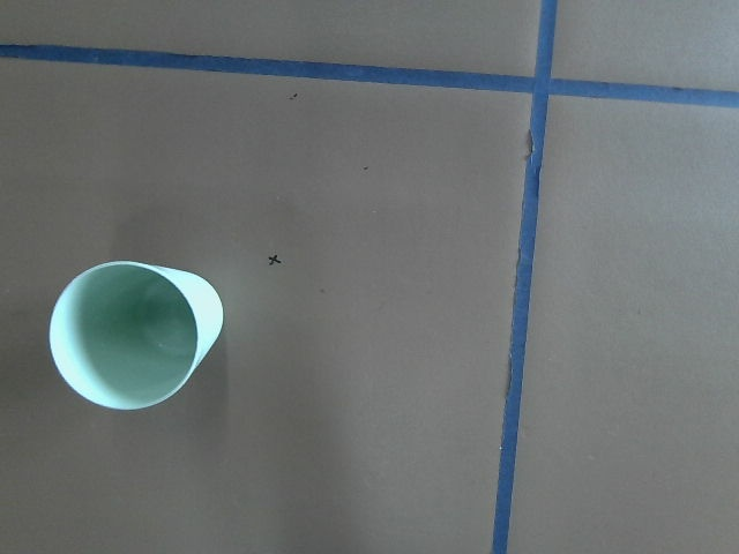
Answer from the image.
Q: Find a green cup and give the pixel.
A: column 134, row 335
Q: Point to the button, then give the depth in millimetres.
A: no button visible
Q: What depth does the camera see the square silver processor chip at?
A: no square silver processor chip in view
